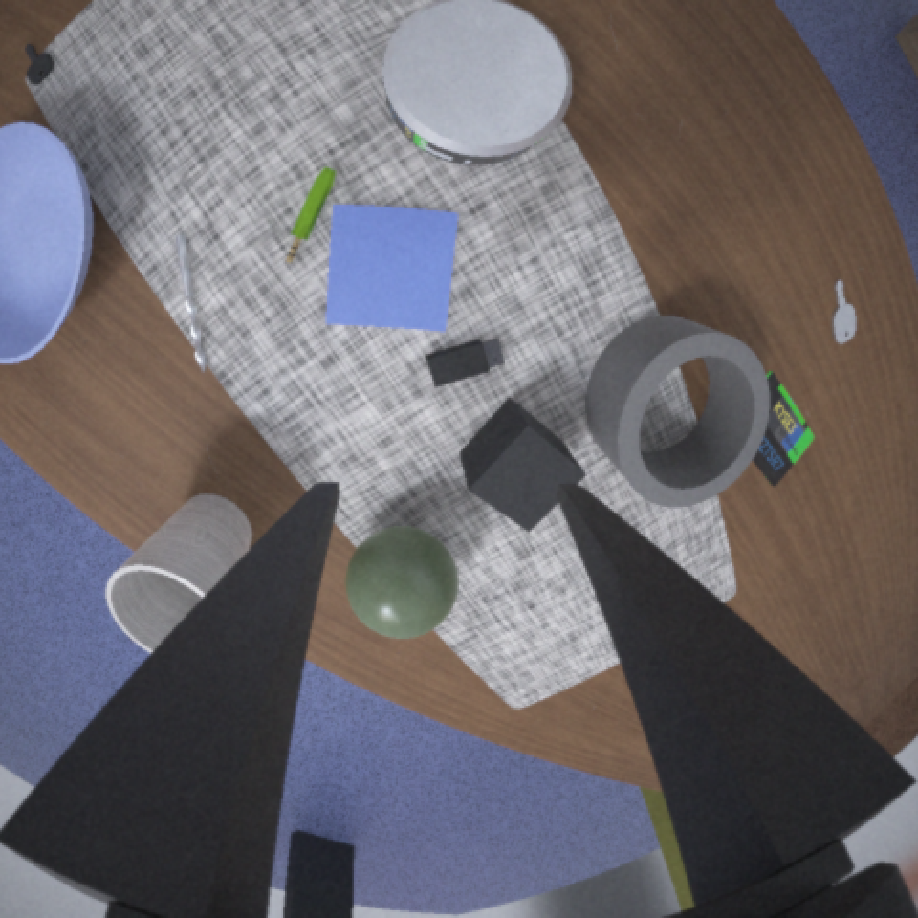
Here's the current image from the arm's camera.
How do I get my jaws over to the plug near <463, 360>? Need all three directions. Measure in centimeters. Format: JSON Positive means left and up and forward. Answer: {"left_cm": -1.4, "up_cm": 0.7, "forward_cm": 12.0}
To have my jaws aim straight at the drill bit, which way in my camera view: up or down? Format: JSON Answer: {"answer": "up"}
Measure the gap from the fingertips to the tile near <391, 266>. Measure in centimeters. Format: JSON Answer: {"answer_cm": 13.9}
What does the arm have to do, in the gripper's frame, to bring its fingertips to the can in centimeters? Format: JSON Count left and up and forward as positive. Answer: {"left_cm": -1.6, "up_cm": 14.3, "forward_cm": 9.5}
The plug near <312, 209> is on the left or the right of the end effector? Format: JSON Answer: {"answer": "left"}
Please give the horizontal and the vertical move that line up the jaws with the ball. Measure in centimeters. Format: JSON Count left and up as positive. Answer: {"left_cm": 1.9, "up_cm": -9.5}
In this wrist-cam shot, is the roll of tape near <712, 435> on the left or the right side of the fingers? Format: JSON Answer: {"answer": "right"}
How far forward is the spot at pixel <482, 312>, measured from the fingertips along where the gripper points in centimeters? Format: JSON Answer: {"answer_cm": 13.0}
